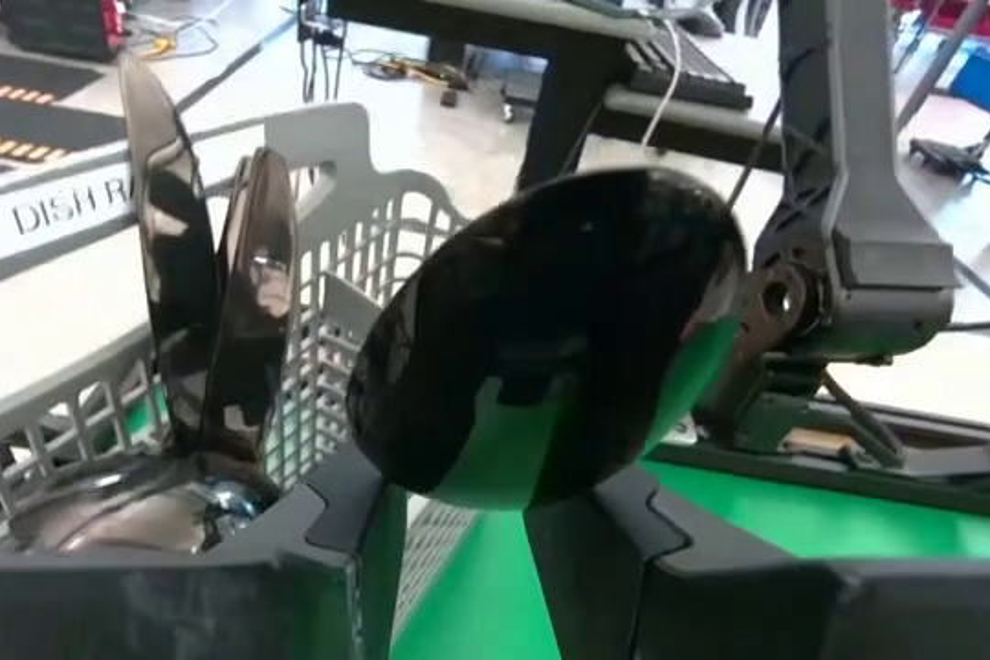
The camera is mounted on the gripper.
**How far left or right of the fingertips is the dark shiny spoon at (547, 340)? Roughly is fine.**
right: 4 mm

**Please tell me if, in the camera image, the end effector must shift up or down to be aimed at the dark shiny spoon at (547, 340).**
up

